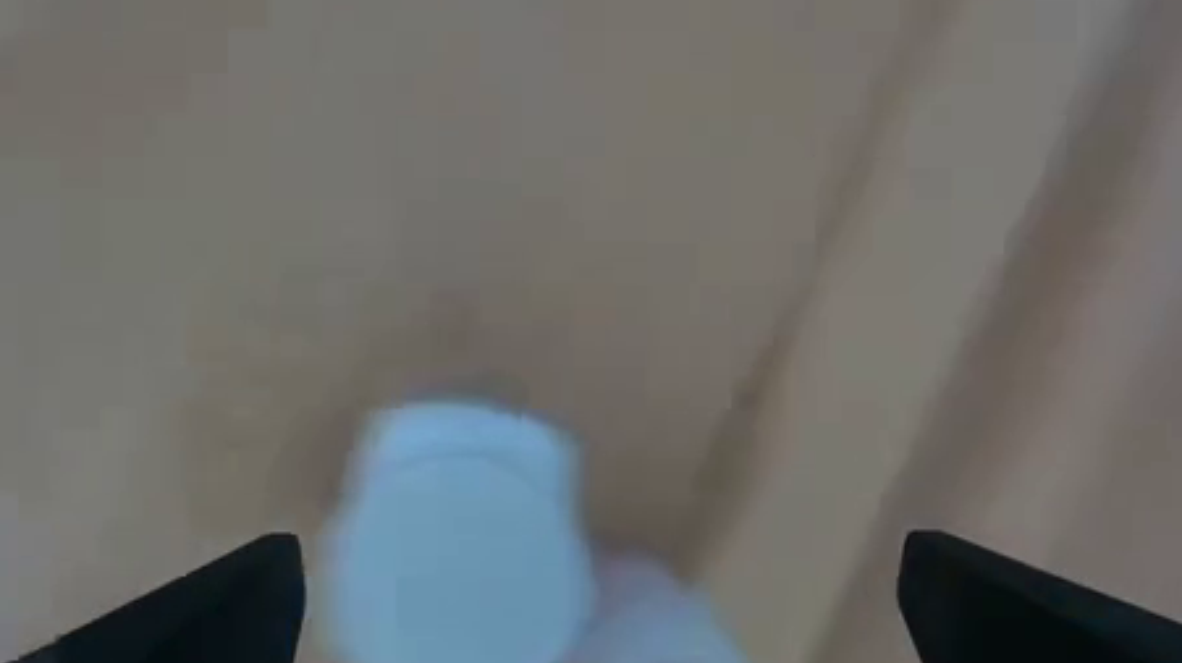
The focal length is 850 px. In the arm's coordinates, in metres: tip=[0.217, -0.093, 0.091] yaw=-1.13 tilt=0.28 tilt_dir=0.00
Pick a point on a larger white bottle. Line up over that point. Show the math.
Larger white bottle: pixel (452, 590)
Where the gripper would land: (586, 547)
Gap right in the image ≈ -0.020 m
Gap up in the image ≈ -0.005 m
Image right, in the arm's axes = (cos(yaw), sin(yaw)) = (cos(-1.13), sin(-1.13)) = (0.427, -0.904)
Image up, in the arm's axes = (-sin(yaw), cos(yaw)) = (0.904, 0.427)
Move = gap right · image right + gap up · image up = -0.020 · (0.427, -0.904) + (-0.005) · (0.904, 0.427) = (-0.013, 0.016) m
Goal = tip + move = (0.217, -0.093) + (-0.013, 0.016) = (0.204, -0.077) m
Distance to move = √((-0.013)² + 0.016²) = 0.021 m
Lined up before moving (within 0.02 m)? 0.021 ≥ 0.02, so no
